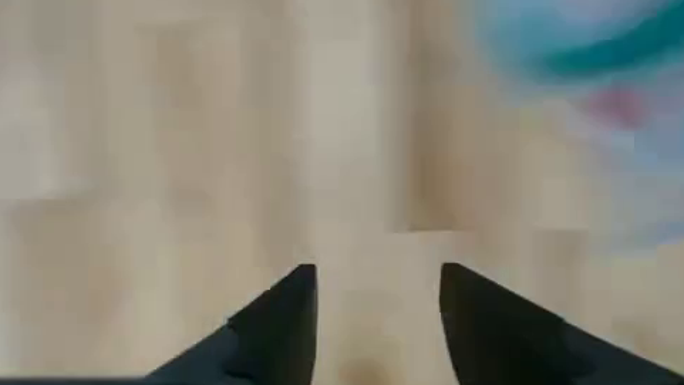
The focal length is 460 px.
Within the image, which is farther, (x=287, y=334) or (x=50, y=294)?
(x=50, y=294)

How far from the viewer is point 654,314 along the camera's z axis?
27.2 centimetres

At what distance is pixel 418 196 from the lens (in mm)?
284

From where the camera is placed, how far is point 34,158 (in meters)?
0.309

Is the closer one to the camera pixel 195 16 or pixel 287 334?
pixel 287 334

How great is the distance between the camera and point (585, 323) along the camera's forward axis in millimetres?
276

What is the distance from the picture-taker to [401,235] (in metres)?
0.286

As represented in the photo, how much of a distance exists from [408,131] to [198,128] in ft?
0.438

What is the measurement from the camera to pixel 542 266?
27.8cm

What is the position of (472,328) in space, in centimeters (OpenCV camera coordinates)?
(2.5, 2.6, 8.6)

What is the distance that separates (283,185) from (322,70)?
7.5 cm

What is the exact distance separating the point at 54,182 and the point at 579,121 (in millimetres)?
338

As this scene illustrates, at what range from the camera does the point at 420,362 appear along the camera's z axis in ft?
0.939

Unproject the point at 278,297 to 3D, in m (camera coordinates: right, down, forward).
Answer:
(-0.012, 0.019, 0.084)

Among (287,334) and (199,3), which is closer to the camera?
(287,334)

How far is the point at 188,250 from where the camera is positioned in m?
0.300

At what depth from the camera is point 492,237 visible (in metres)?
0.281

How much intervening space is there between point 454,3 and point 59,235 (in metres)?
0.297

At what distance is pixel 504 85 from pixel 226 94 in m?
0.171

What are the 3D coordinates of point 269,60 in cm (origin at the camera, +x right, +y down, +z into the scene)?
(-4.5, -8.2, 29.0)

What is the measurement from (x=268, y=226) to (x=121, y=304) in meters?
0.115
